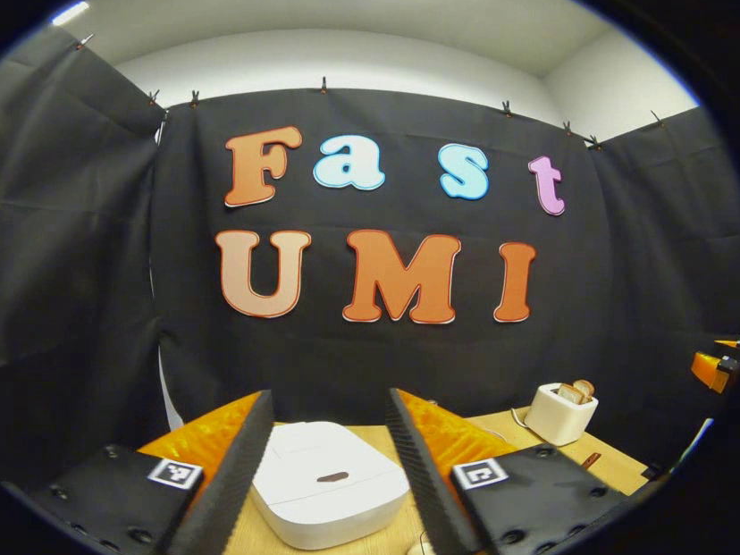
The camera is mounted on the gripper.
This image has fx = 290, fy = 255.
**For the log: distance between point (x=137, y=311) and point (x=348, y=155) (cm)? No need to be exact. Answer in a sentence.**
It's about 97 cm.

**How far away does point (x=360, y=161) sit from the point where this was shot (cm)? No need to be exact. Tell me briefly.**
About 90 cm from the camera.

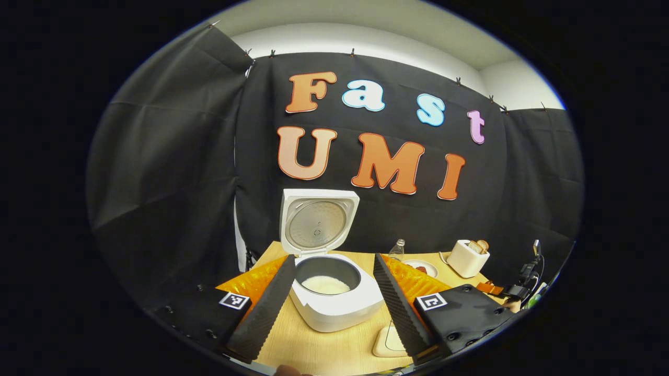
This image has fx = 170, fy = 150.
**For the log: distance between the white rice cooker at pixel (x=334, y=307) and point (x=326, y=142) (cm)? No need to be exact. Answer in a sentence.**
It's about 80 cm.

**How far away does the white rice cooker at pixel (x=334, y=307) sit from the point where this was shot (cm)? No need to be exact. Tell me briefly.**
About 27 cm from the camera.

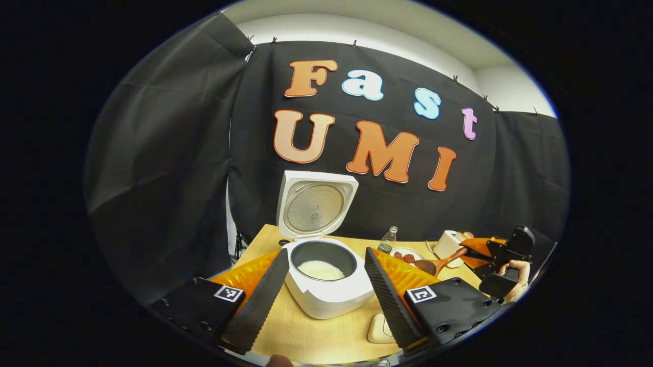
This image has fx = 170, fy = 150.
**For the log: distance between point (x=401, y=147) and the white rice cooker at pixel (x=326, y=290) (cm)? No need to be exact. Answer in a sentence.**
It's about 83 cm.

**How far away does the white rice cooker at pixel (x=326, y=290) sit from the point where this was shot (cm)? No need to be exact. Tell me briefly.**
About 27 cm from the camera.

